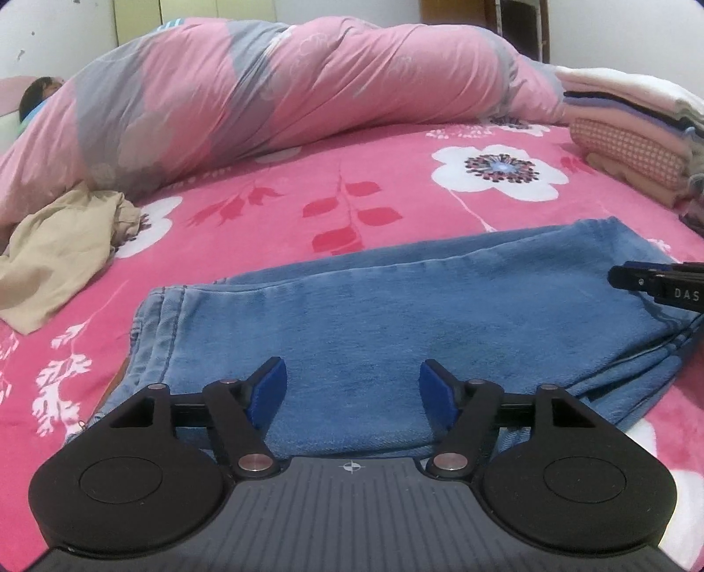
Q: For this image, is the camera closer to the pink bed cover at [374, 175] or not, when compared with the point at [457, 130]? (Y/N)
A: Y
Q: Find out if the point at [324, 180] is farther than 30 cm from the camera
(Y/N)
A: Y
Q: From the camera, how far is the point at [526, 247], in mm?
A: 227 mm
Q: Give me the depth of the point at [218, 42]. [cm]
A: 40.4 cm
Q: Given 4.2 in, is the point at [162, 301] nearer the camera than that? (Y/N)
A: N
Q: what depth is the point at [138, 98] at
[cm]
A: 37.0 cm
